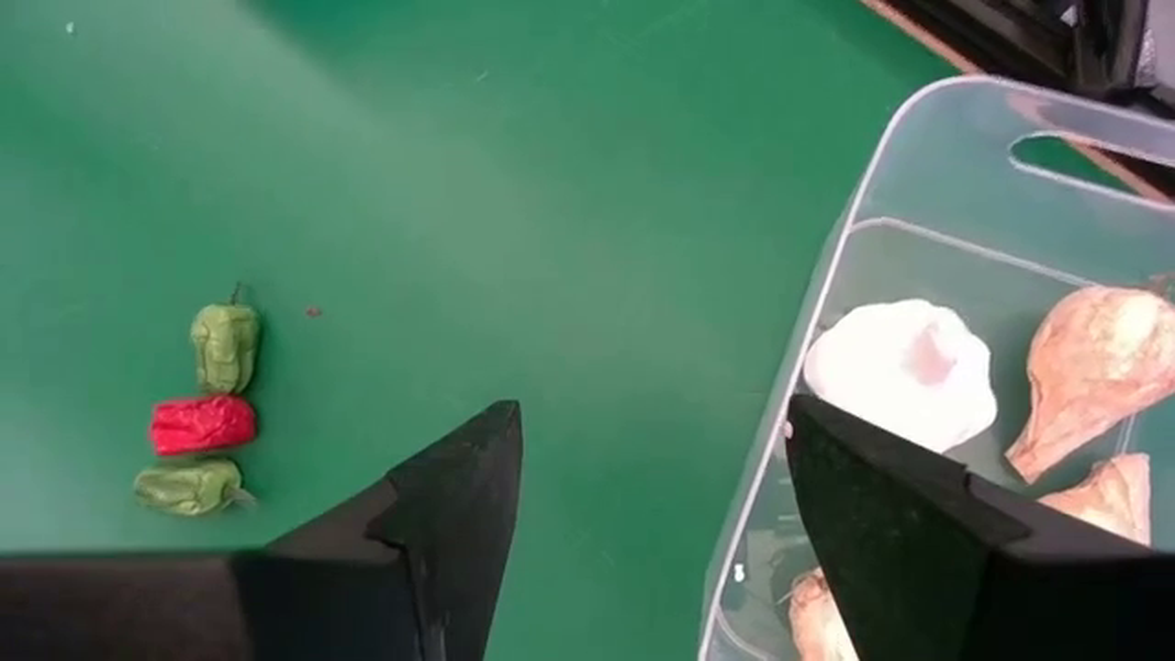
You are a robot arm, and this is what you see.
<question>The green pepper at column 226, row 327 length (cm)?</question>
<answer>3.6 centimeters</answer>
<question>How wide is the tiny red pepper at column 206, row 423 from the gripper's point of view (cm)?</question>
<answer>2.0 centimeters</answer>
<question>Where along the depth axis is the green pepper at column 226, row 327, counting from the camera (cm)?</question>
<answer>23.9 centimeters</answer>
